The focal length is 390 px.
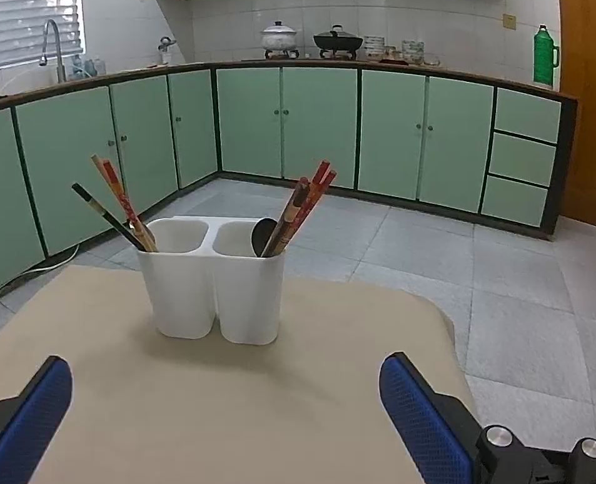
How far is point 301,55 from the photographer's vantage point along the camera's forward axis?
2.480m

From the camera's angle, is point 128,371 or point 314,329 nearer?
point 128,371

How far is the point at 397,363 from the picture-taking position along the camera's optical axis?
10.9cm

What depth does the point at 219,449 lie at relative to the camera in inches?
11.52

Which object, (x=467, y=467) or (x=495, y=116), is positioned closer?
(x=467, y=467)

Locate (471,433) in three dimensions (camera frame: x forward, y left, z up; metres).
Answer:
(0.079, -0.045, -0.045)

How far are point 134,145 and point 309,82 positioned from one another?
103.0 cm

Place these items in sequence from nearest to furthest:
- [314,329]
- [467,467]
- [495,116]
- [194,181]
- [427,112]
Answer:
[467,467] → [314,329] → [495,116] → [427,112] → [194,181]

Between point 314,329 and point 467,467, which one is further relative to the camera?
point 314,329

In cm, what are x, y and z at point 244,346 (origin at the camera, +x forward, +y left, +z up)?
(41.4, 5.7, -11.7)

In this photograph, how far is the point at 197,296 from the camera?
0.390 m

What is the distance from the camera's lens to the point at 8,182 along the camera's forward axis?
1.171 metres

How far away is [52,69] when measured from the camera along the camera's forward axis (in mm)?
1687

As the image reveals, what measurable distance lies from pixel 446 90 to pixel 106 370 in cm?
194.5

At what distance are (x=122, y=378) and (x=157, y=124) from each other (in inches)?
71.32

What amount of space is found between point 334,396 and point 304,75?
6.605ft

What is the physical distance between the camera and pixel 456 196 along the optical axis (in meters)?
1.989

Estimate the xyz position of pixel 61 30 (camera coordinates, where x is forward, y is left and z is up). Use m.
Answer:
(1.666, 1.306, 1.261)

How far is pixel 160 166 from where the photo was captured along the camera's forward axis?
1982 mm

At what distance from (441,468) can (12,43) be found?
90.24 inches

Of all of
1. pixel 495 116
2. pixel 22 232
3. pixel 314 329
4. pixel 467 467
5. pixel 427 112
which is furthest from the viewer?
pixel 427 112

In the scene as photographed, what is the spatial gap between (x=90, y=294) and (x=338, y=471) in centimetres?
40.2

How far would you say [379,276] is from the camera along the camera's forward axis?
1.514 metres
